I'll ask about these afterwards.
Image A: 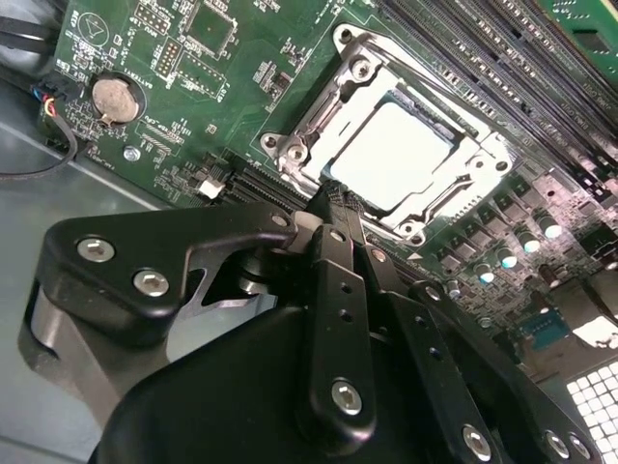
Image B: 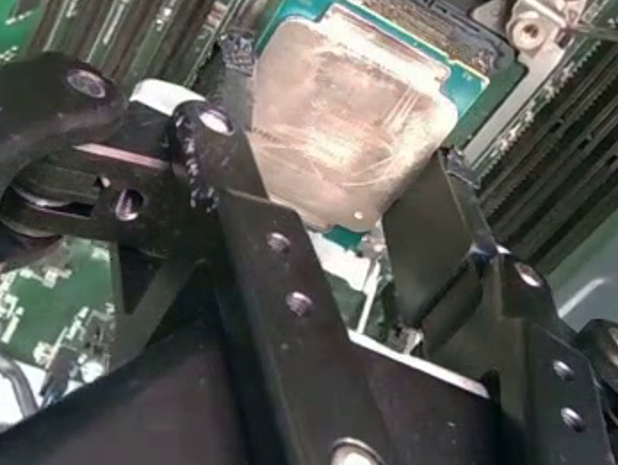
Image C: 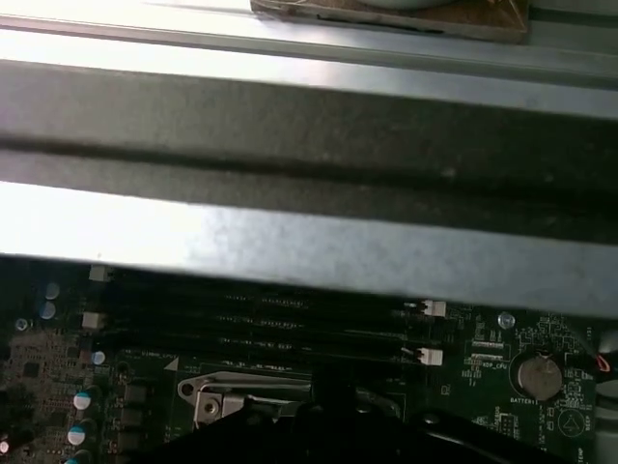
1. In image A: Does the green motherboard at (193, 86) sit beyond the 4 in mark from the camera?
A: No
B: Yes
B
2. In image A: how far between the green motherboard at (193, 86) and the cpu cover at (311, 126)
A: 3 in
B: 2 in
B
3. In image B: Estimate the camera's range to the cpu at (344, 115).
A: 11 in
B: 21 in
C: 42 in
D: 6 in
D
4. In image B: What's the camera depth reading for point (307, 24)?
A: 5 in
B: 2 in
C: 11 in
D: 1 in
A
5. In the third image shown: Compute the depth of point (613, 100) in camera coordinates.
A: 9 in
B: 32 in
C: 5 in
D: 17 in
A
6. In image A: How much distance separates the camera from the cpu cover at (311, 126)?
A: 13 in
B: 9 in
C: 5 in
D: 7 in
D
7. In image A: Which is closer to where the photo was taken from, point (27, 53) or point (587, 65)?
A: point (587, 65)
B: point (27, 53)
A
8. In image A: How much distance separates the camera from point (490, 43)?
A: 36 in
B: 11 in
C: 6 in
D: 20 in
C
